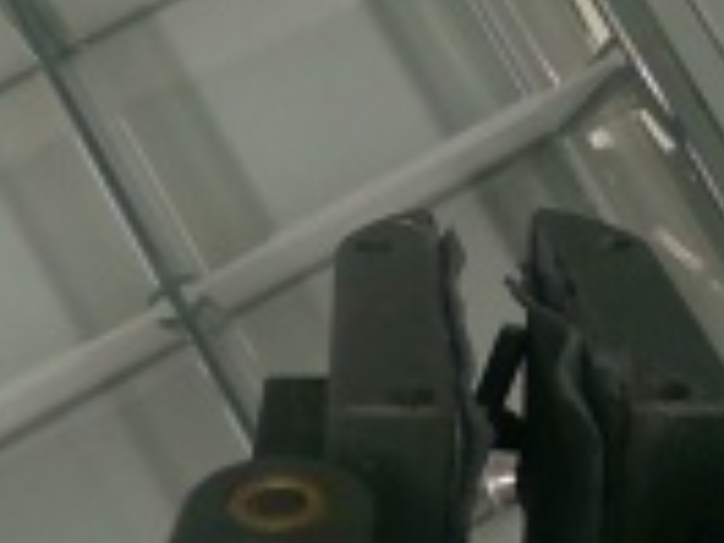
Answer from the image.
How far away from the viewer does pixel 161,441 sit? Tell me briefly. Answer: Approximately 18.1 centimetres.
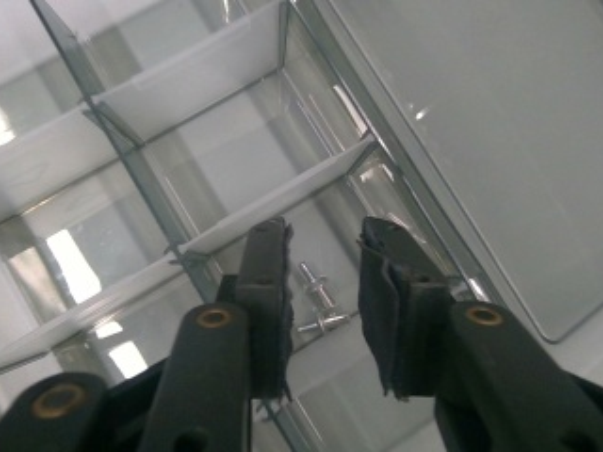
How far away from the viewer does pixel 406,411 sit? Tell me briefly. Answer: Approximately 15.0 centimetres.
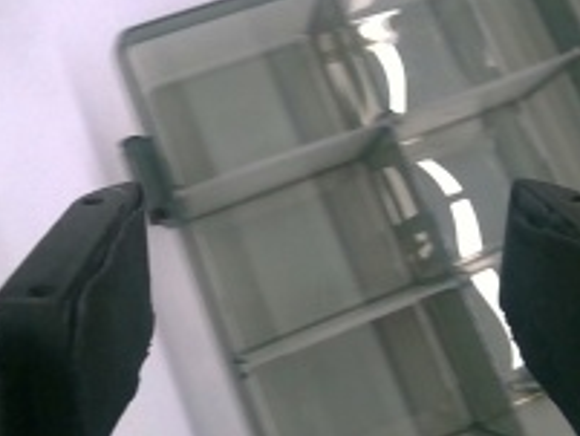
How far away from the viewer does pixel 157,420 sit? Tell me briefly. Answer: Approximately 19.7 centimetres.
